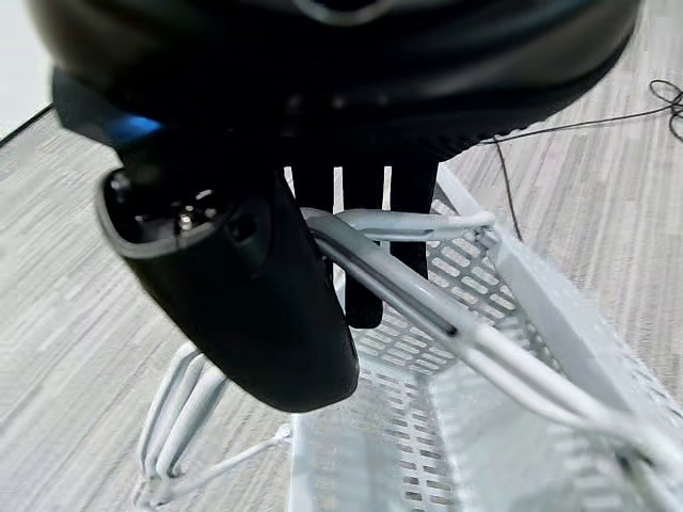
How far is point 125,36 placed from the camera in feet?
0.138

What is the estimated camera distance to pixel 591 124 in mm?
927

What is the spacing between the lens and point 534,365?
3.58 inches

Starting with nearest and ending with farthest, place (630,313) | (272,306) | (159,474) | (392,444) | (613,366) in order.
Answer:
(272,306) → (613,366) → (159,474) → (392,444) → (630,313)

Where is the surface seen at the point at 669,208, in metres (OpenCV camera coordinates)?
(0.762, -0.132, 0.736)

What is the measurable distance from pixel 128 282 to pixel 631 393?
1.248m

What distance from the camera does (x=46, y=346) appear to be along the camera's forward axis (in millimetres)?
1001

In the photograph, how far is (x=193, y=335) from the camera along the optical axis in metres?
0.066

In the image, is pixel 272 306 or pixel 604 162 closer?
pixel 272 306

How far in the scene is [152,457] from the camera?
6.43 inches

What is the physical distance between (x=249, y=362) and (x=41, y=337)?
1.361 meters

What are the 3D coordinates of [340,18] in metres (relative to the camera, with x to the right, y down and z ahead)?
(0.000, -0.033, 0.044)

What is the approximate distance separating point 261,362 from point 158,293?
0.027 metres

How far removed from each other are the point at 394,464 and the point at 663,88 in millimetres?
1314

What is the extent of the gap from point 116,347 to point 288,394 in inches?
41.82

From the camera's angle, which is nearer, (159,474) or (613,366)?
(613,366)

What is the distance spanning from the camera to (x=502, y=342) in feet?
0.295

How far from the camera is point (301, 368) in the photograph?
80 mm

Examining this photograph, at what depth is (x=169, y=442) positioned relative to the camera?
0.153 m

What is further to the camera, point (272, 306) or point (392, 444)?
point (392, 444)

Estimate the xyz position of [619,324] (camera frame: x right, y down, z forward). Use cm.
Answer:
(54.5, 11.6, 62.6)

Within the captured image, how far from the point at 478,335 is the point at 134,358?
1.020 metres

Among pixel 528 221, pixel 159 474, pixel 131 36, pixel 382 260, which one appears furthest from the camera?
pixel 528 221
